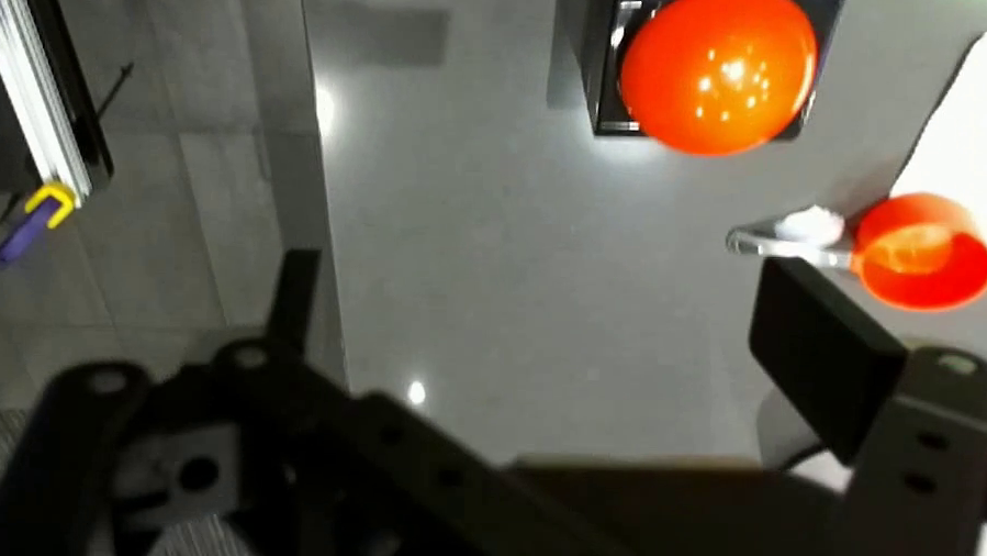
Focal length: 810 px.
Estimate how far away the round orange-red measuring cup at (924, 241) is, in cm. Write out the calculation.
Actual span ≈ 7.8 cm
Edges: (924, 193), (924, 310)
Span in the image = 310 - 193 = 117 px
Distance from the camera = focal length × actual span / span in the image = 810 × 7.8 / 117 = 54.0 cm
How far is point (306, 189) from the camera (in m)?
1.658
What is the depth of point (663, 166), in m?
0.531
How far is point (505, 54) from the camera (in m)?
0.493
